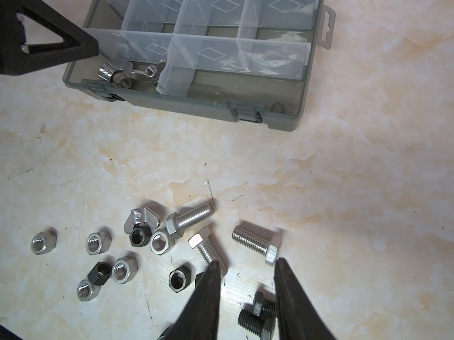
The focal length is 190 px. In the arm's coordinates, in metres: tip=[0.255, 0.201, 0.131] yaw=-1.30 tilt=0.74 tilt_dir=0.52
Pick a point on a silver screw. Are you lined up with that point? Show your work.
Silver screw: pixel (265, 246)
Spot straight below the gripper: (268, 239)
Error right in the picture ≈ -0.004 m
Error up in the picture ≈ -0.005 m
Picture right, in the arm's axes = (cos(yaw), sin(yaw)) = (cos(-1.30), sin(-1.30)) = (0.267, -0.964)
Picture up, in the arm's axes = (-sin(yaw), cos(yaw)) = (0.964, 0.267)
Move = error right × picture right + error up × picture up = -0.004 × (0.267, -0.964) + (-0.005) × (0.964, 0.267) = (-0.006, 0.003) m
Target = tip + move = (0.255, 0.201) + (-0.006, 0.003) = (0.249, 0.204) m
Distance to move = √((-0.006)² + 0.003²) = 0.007 m
Lined up (within 0.02 m)? 0.007 < 0.02, so yes
